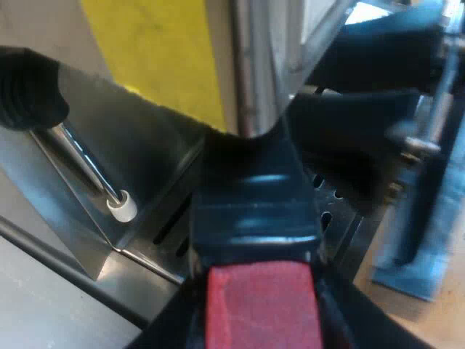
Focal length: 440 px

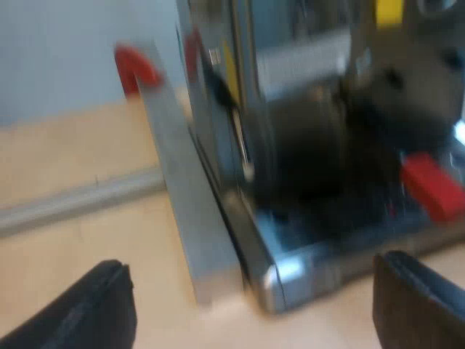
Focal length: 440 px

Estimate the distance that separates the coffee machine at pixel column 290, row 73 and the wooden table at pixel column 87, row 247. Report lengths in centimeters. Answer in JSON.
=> {"value_cm": 35.7}
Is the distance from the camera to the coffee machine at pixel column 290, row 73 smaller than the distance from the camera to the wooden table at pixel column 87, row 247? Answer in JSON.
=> {"value": true}
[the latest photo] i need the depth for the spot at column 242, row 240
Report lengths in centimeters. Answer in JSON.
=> {"value_cm": 46.0}
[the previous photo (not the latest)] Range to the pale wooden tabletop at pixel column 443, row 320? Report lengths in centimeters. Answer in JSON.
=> {"value_cm": 27.6}
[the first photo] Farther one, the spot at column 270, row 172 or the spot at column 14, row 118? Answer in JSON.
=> {"value": "spot at column 14, row 118"}
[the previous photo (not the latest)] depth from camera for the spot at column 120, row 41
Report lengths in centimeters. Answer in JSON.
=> {"value_cm": 7.5}
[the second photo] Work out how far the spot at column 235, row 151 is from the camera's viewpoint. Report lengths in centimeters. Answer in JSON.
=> {"value_cm": 47.9}
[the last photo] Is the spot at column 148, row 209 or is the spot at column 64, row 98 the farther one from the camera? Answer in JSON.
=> {"value": "spot at column 64, row 98"}
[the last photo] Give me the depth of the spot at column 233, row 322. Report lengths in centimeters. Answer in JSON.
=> {"value_cm": 45.0}
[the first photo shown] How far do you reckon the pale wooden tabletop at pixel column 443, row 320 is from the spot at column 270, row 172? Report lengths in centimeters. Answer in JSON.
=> {"value_cm": 23.7}
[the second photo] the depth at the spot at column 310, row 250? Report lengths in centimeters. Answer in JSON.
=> {"value_cm": 43.6}
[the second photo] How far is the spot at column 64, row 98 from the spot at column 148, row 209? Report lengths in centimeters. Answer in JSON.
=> {"value_cm": 49.1}
